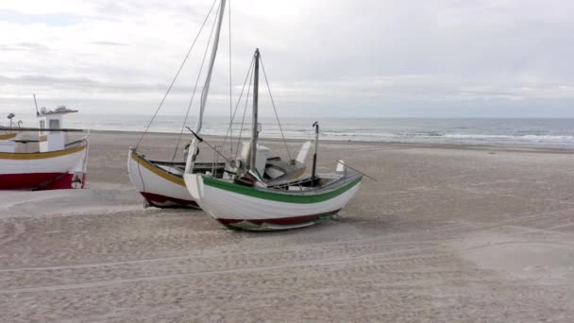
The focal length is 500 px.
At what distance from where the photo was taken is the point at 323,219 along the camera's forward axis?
1161cm

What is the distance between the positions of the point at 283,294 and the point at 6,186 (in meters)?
12.0

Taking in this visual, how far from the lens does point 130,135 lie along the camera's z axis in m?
51.9

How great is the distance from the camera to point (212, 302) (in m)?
6.58

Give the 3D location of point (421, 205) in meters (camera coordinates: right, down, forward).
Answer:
(3.89, 1.27, 14.58)

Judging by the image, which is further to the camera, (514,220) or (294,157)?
(294,157)

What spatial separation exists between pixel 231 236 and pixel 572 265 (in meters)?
6.25

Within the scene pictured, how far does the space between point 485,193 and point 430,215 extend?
4.72 metres

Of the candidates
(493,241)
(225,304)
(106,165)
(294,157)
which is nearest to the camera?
(225,304)

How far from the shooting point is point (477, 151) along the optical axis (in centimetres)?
3331

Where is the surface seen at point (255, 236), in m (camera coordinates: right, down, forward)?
(-0.65, 1.53, 10.30)

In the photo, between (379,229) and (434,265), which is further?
(379,229)

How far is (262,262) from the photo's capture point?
855 centimetres

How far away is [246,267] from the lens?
8.21 metres

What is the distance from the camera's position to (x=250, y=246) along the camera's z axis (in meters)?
9.47

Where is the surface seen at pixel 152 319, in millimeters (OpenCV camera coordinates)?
(-1590, 1869, 5965)

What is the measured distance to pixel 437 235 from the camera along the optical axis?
1089 centimetres

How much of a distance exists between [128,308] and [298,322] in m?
2.12

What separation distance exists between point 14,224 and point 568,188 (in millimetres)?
17238

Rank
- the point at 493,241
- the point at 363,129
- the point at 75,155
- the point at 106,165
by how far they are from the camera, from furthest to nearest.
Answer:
the point at 363,129, the point at 106,165, the point at 75,155, the point at 493,241

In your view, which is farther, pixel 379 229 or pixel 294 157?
pixel 294 157

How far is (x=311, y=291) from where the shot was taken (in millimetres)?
7137

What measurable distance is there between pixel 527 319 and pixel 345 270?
2.79 metres
